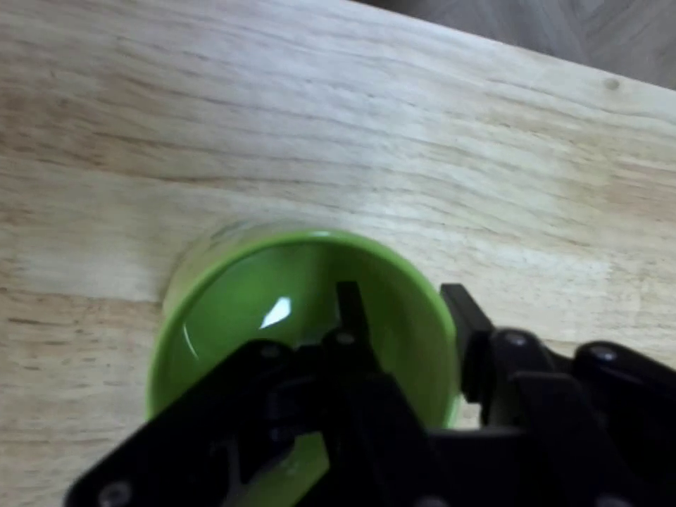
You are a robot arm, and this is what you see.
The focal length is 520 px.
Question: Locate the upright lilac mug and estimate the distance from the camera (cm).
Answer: The camera can't see the upright lilac mug from here.

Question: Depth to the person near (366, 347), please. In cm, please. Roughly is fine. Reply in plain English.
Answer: There isn't a person in this view.

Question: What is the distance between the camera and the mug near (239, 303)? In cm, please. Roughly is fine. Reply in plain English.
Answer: 23 centimeters or so.

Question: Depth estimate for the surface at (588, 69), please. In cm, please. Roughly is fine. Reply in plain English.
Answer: Somewhere near 27 centimeters.

